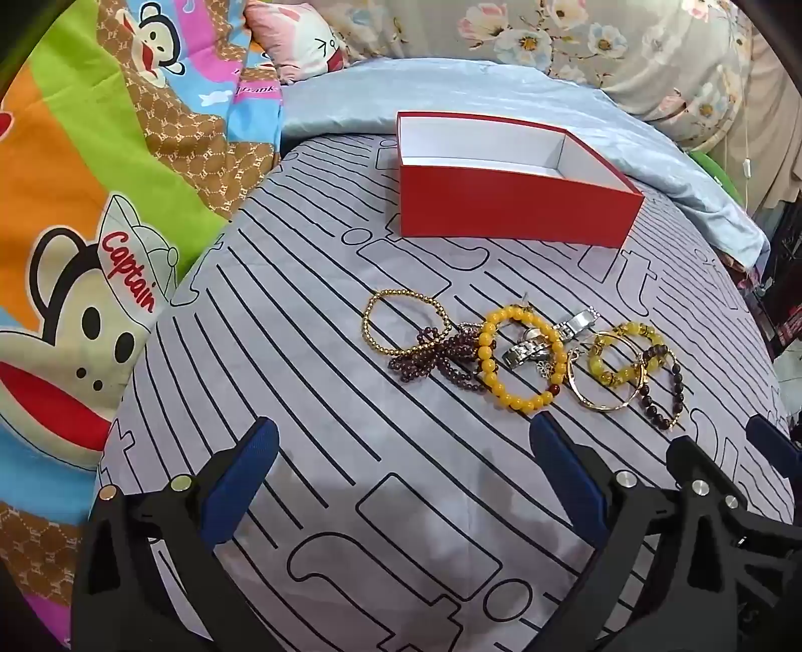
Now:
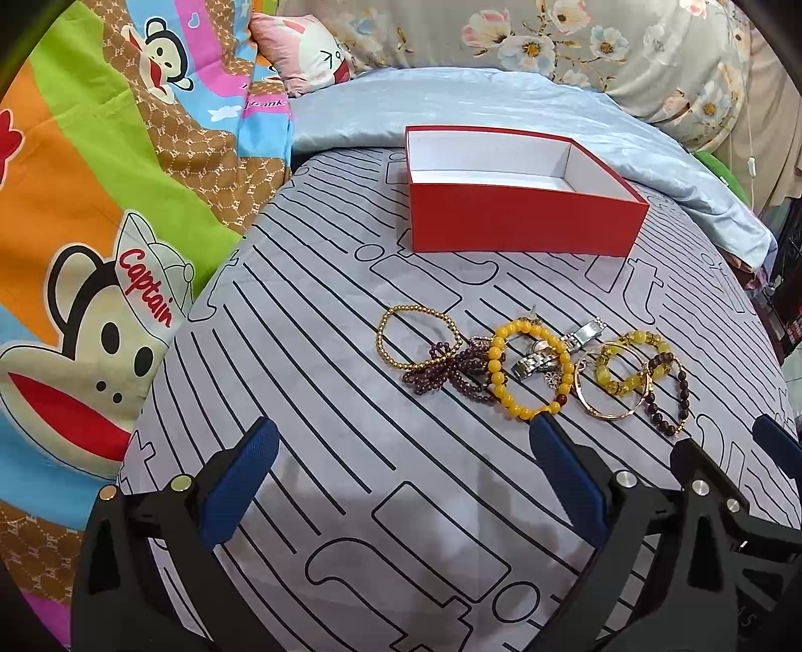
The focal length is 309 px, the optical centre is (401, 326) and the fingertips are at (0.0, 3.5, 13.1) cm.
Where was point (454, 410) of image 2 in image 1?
[442, 398]
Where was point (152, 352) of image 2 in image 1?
[133, 338]
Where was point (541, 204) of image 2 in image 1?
[534, 191]
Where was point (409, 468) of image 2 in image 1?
[395, 458]
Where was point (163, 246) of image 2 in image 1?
[147, 229]
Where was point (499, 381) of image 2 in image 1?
[490, 369]
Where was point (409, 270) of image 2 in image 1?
[397, 254]
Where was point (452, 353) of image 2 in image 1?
[440, 339]
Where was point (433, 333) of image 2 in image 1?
[421, 318]
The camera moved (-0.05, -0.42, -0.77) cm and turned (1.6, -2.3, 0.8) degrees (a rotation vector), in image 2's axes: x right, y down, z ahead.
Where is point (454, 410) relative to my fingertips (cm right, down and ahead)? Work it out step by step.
In image 1: (442, 398)
Lens distortion: small
Without the rotation = (442, 398) rotated by (-1.6, 2.3, -0.8) degrees = (456, 407)
Disparity in y = 407 − 410 = -3 px, too small to triangulate
Depth ≈ 17.6 cm
Right of the camera ≈ 3.1 cm
Down from the camera ≈ 5.0 cm
Offset = (right, down, depth) − fingertips = (3.1, 5.0, 17.6) − (0.0, 3.5, 13.1) = (3.1, 1.5, 4.5) cm
Between the fingers? no
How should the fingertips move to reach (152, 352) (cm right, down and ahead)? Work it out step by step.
In image 1: (133, 338)
Lens distortion: too large to triangulate
Depth ≈ 19.9 cm
Right of the camera ≈ -21.2 cm
Down from the camera ≈ 2.2 cm
Offset = (right, down, depth) − fingertips = (-21.2, 2.2, 19.9) − (0.0, 3.5, 13.1) = (-21.2, -1.3, 6.8) cm
Between the fingers? no
